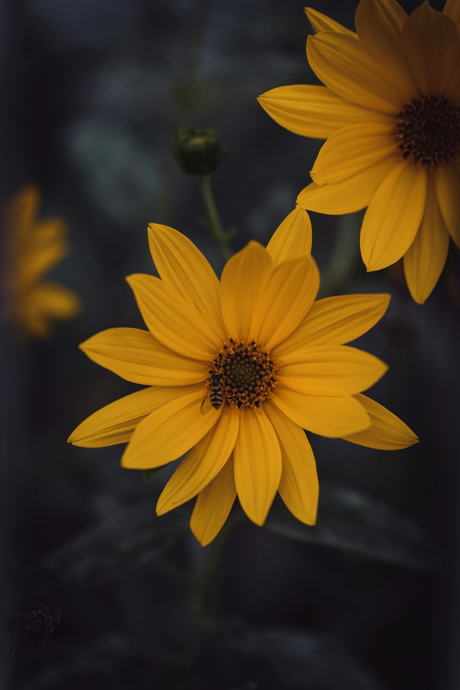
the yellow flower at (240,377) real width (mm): 68
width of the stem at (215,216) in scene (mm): 3
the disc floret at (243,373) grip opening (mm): 15
